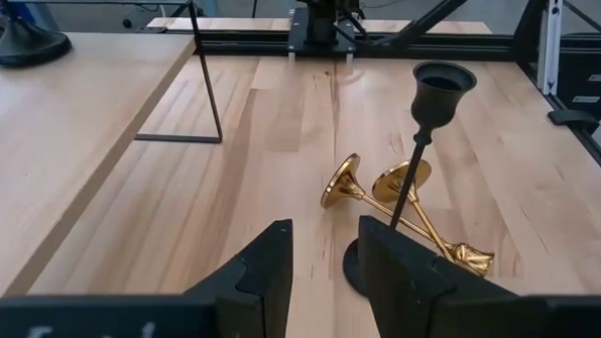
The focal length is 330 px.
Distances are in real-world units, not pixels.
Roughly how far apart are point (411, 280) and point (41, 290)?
35.9 centimetres

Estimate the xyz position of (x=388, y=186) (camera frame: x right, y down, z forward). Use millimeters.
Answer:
(89, 17, 329)

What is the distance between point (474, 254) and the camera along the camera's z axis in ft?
0.955

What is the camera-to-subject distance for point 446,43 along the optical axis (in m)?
0.632

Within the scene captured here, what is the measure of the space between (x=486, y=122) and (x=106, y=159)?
47.7cm

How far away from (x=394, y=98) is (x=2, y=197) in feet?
1.563

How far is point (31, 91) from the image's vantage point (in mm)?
271

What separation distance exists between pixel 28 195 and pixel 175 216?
0.564 feet

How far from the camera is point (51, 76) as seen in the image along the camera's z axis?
0.948 feet

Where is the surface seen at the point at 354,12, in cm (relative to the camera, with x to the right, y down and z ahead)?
(11.7, -34.1, 71.8)

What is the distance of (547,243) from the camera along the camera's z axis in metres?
0.329

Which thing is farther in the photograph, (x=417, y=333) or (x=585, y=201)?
(x=585, y=201)

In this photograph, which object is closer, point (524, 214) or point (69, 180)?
point (69, 180)

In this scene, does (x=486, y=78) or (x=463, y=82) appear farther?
(x=486, y=78)

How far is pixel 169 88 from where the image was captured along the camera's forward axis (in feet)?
1.782

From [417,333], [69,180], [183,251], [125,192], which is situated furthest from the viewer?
[125,192]

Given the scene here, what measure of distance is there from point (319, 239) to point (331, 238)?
0.49 inches

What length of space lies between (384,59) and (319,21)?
0.138 m

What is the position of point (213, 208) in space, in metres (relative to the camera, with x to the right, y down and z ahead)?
(-0.098, 0.044, 0.363)

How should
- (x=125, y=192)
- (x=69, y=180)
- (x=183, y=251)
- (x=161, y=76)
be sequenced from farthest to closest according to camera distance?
(x=125, y=192) → (x=183, y=251) → (x=161, y=76) → (x=69, y=180)

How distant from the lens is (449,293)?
0.193ft

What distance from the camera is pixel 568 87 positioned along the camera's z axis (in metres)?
0.609

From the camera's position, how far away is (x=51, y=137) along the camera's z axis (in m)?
0.227
